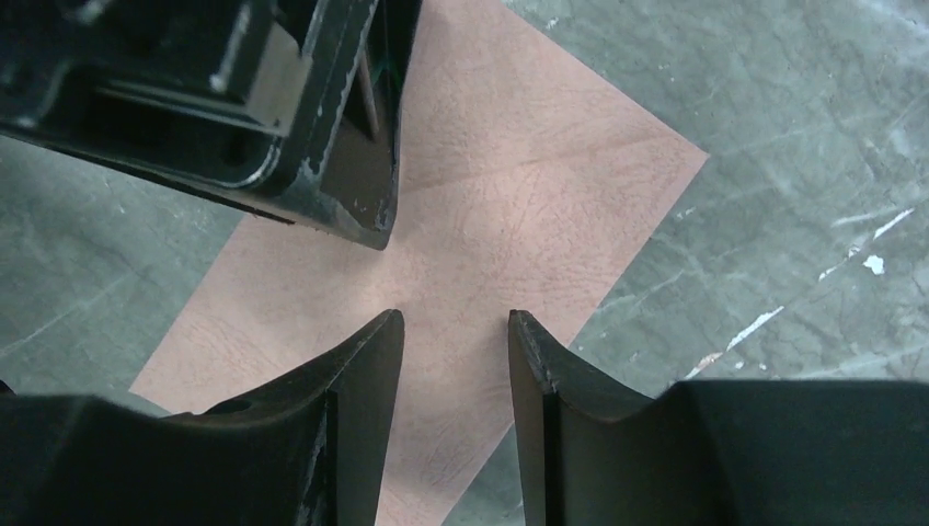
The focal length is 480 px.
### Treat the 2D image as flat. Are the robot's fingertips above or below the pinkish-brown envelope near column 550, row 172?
below

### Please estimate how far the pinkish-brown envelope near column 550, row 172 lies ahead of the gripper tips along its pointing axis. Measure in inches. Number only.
1.5

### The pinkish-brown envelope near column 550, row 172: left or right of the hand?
right

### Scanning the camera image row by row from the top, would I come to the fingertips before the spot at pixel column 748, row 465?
yes

